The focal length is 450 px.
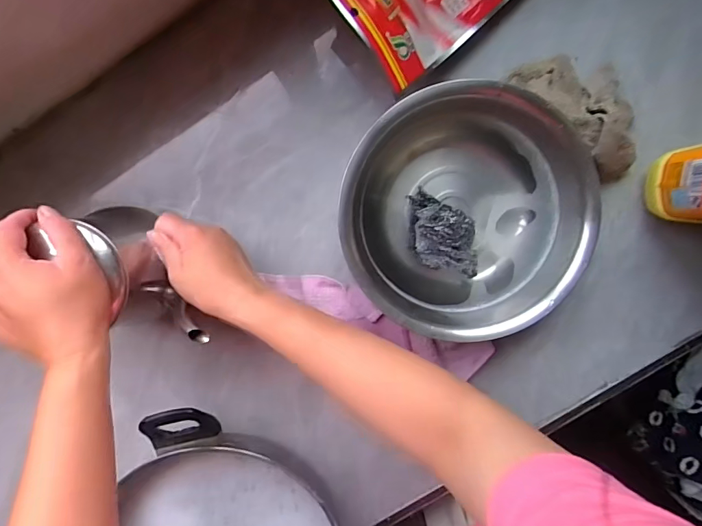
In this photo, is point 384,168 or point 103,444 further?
point 384,168

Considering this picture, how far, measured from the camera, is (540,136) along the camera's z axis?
1.431 feet

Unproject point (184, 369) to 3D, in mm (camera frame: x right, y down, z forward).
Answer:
(-192, 123, 515)

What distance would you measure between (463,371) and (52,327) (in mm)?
390

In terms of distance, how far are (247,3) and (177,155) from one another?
0.17 m

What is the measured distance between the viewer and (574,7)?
18.09 inches

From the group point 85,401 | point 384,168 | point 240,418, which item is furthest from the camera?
point 240,418

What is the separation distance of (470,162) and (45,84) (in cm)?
43.3

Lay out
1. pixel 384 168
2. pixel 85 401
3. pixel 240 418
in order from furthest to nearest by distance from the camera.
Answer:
pixel 240 418 > pixel 384 168 > pixel 85 401

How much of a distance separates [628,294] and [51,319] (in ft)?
1.76

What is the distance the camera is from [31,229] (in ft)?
1.12

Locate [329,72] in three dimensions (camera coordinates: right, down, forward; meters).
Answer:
(-0.023, -0.200, 0.469)

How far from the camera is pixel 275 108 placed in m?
0.47

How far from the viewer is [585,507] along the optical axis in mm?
236

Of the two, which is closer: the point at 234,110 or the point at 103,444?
the point at 103,444

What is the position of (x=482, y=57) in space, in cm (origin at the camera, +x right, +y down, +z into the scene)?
(13.1, -20.5, 44.4)

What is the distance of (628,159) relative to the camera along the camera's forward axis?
17.55 inches

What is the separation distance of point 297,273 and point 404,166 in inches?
6.48

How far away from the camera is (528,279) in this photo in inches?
17.63

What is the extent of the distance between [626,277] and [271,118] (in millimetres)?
418

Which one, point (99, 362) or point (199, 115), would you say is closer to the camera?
point (99, 362)

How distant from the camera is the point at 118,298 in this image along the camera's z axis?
1.157 ft

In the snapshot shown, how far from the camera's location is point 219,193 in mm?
487
